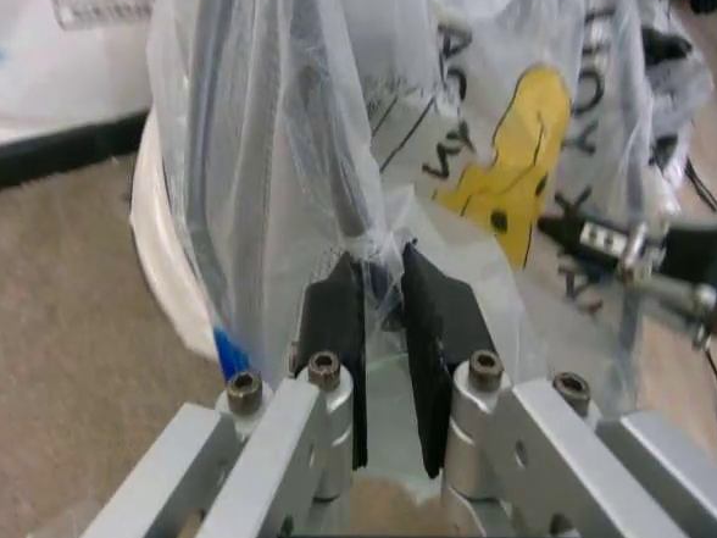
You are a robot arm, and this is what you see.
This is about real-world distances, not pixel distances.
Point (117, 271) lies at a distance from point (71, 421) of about 137 mm.
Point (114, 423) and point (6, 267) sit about 181 mm from each other.
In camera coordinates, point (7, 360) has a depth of 392 mm.
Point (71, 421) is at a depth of 395 mm.
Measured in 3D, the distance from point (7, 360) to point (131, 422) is 131 mm.
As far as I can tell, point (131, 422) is 414 mm from the camera.
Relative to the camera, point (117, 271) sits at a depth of 467 mm.
